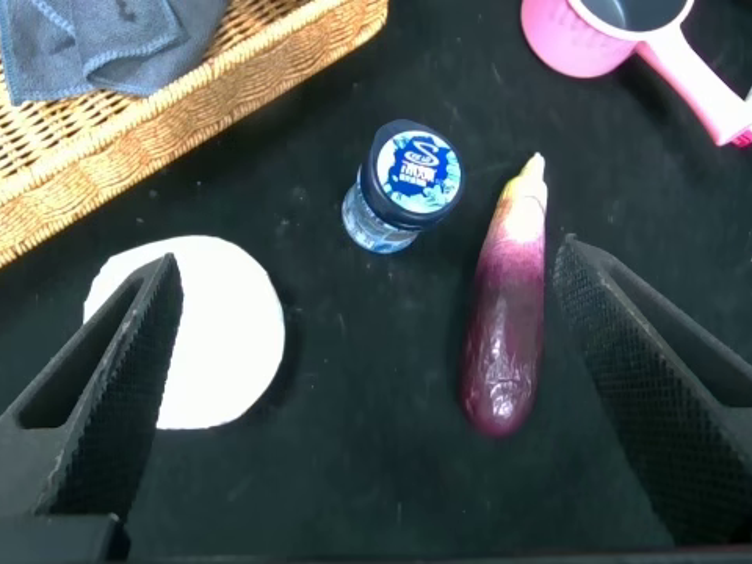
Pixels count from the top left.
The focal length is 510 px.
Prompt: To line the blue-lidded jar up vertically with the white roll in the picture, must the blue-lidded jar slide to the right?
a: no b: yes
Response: a: no

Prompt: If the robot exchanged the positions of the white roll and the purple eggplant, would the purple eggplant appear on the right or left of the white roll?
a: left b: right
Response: a: left

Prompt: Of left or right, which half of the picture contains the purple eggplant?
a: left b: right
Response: b: right

